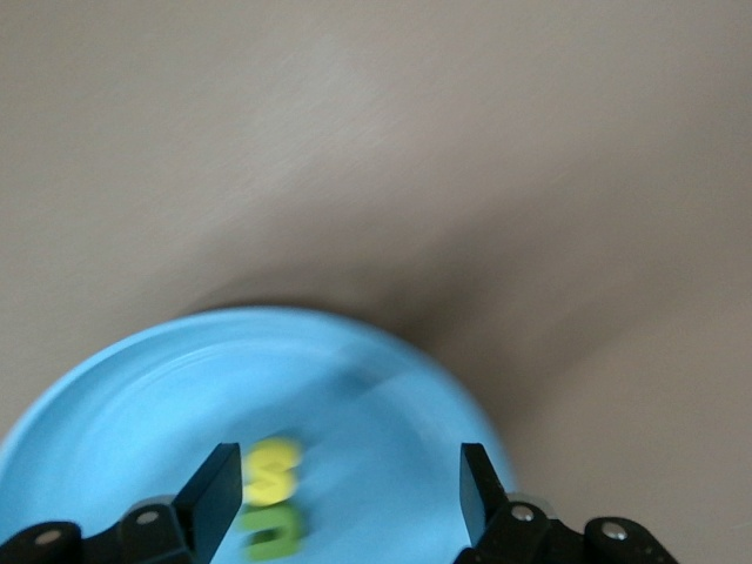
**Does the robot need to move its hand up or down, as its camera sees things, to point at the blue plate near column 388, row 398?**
Up.

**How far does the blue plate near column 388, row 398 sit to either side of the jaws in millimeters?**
Right: 14 mm.

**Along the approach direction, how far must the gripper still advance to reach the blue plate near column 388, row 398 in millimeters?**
~20 mm.

